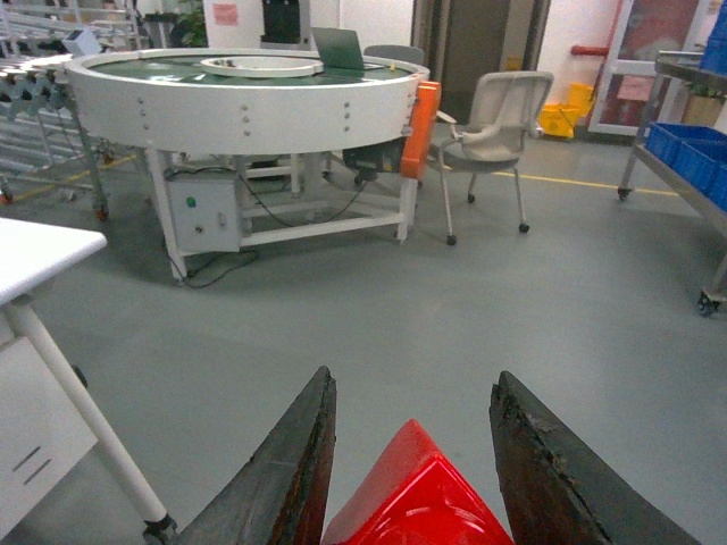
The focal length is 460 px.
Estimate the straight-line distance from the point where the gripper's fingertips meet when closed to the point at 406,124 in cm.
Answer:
207.0

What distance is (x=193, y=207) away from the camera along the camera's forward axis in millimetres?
1831

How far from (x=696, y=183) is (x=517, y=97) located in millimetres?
1020

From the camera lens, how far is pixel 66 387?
0.843m

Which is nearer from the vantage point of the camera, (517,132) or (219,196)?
(219,196)

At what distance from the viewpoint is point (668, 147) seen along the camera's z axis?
8.639 feet

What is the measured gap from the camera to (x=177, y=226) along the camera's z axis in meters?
1.866

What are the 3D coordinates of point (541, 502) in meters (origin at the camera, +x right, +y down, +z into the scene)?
(0.027, 0.034, 0.071)

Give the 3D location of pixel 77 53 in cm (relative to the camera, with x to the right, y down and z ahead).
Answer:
(-165.8, -131.9, 259.8)

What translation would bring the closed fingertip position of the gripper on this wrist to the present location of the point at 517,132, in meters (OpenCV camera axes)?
(0.753, -0.805, 2.231)

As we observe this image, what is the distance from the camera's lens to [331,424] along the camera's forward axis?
0.082m

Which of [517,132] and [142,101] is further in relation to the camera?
[517,132]

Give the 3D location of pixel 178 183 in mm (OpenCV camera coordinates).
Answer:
(-739, -393, 1774)

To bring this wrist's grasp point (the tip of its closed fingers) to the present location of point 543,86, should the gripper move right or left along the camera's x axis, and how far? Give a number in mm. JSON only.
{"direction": "right", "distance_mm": 836}

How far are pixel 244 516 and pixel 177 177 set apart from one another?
1.932 metres

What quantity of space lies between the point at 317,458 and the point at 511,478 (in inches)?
1.40

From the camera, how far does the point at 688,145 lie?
7.854 feet

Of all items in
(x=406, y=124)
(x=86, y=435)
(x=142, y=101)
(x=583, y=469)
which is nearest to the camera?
(x=583, y=469)

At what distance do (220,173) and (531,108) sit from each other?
151.8 centimetres

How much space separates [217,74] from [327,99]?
75.2 cm

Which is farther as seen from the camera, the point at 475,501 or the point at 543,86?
the point at 543,86

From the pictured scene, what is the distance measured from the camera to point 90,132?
1832 mm

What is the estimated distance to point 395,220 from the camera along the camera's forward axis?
2.374m

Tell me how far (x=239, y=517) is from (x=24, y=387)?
3.038 feet

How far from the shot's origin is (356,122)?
179.0 centimetres

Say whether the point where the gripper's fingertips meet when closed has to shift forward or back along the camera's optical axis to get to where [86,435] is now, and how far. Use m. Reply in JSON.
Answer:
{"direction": "forward", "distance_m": 0.778}

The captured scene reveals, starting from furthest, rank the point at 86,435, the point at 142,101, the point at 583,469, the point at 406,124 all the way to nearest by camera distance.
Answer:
the point at 406,124
the point at 142,101
the point at 86,435
the point at 583,469
